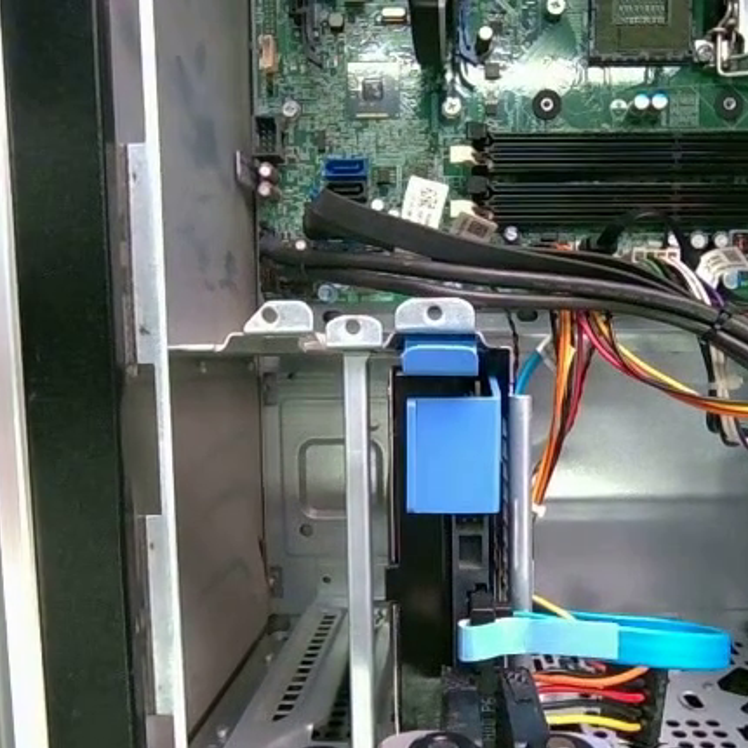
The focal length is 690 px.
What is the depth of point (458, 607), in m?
0.16
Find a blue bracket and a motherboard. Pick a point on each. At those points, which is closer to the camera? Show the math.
Blue bracket: at (625, 639), depth ≈ 15.2 cm
Motherboard: at (505, 120), depth ≈ 28.1 cm
Depths: 15.2 < 28.1
Closer: blue bracket
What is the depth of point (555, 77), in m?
0.28
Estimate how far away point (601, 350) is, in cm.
22.9
